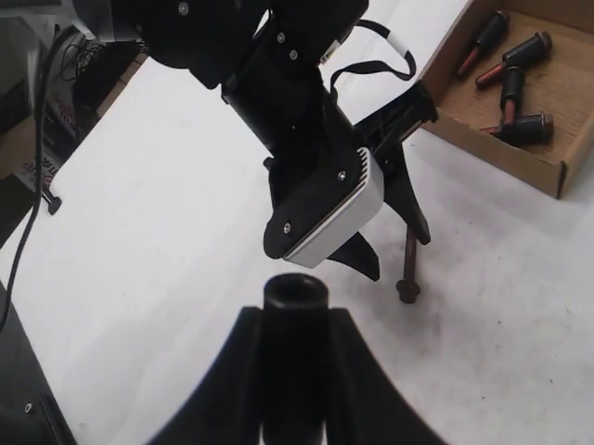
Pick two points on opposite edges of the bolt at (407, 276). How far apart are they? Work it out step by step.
Physical span ≈ 5.1 cm
Endpoints: (405, 241), (409, 303)
Span in pixels = sqrt((409 - 405)^2 + (303 - 241)^2) = 62 px
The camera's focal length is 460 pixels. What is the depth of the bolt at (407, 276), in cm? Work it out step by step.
Depth = focal length * physical span / span in pixels = 460 * 5.1 / 62 = 37.8 cm
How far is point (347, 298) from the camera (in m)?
0.38
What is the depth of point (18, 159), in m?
1.35
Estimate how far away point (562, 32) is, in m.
0.41
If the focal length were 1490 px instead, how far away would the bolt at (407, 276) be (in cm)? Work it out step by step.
Depth = focal length * physical span / span in pixels = 1490 * 5.1 / 62 = 122.6 cm
